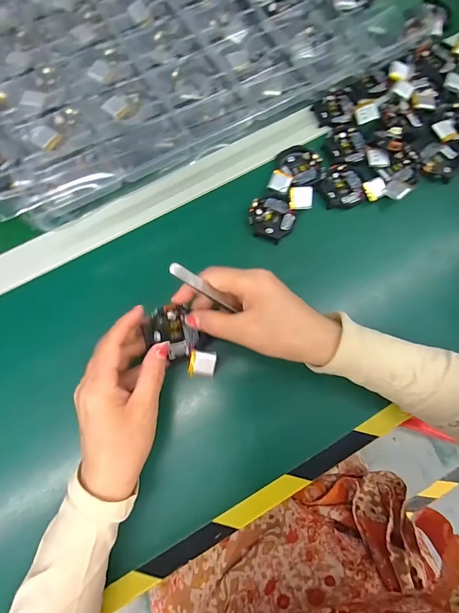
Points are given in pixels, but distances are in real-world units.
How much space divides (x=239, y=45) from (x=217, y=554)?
1.943ft

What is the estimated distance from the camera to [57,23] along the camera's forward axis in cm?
37.1

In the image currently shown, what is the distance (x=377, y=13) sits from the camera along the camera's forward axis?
14.51 inches

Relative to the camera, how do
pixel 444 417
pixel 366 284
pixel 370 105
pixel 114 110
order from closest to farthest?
1. pixel 444 417
2. pixel 114 110
3. pixel 370 105
4. pixel 366 284

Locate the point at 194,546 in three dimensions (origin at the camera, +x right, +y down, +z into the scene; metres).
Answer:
(-0.030, 0.206, 0.288)

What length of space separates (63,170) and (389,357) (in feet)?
1.157

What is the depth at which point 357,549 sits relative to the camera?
1.229 ft

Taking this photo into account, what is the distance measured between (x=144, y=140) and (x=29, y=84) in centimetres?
13.3

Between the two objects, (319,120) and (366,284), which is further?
(366,284)

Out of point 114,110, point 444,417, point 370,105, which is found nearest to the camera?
point 444,417

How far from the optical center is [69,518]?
236 mm

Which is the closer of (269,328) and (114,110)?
(269,328)

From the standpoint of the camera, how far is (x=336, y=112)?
0.391 m

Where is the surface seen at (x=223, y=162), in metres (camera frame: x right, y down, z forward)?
(-0.007, -0.161, 0.377)

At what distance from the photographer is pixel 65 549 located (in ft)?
0.761

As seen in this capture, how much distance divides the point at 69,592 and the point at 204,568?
0.222 m

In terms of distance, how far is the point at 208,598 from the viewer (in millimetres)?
389

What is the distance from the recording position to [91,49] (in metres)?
0.359

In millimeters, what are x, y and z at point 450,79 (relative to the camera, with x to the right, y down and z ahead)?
(257, -264, 390)

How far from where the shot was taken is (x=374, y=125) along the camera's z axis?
0.381 m

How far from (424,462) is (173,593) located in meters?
0.909

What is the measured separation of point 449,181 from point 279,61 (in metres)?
0.227

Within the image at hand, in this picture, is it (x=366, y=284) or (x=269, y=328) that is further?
(x=366, y=284)
